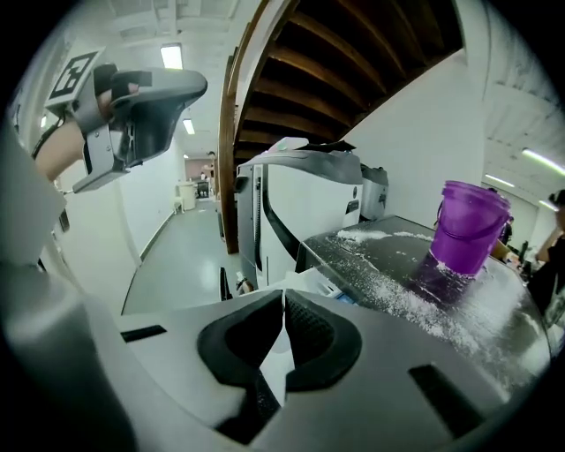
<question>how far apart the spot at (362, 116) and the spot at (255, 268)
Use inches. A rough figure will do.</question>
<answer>About 74 inches, straight-line.</answer>
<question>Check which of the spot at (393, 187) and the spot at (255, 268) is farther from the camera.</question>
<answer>The spot at (393, 187) is farther.</answer>
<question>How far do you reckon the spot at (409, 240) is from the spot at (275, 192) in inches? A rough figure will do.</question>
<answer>Straight line: 19 inches.</answer>
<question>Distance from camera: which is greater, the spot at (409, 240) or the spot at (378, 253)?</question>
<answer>I'd go with the spot at (409, 240).</answer>
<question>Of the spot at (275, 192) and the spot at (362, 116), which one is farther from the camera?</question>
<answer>It's the spot at (362, 116).</answer>
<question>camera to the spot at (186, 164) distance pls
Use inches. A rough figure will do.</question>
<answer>That's 137 inches.</answer>
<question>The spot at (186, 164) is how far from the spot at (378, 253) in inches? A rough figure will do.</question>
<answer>roughly 199 inches</answer>
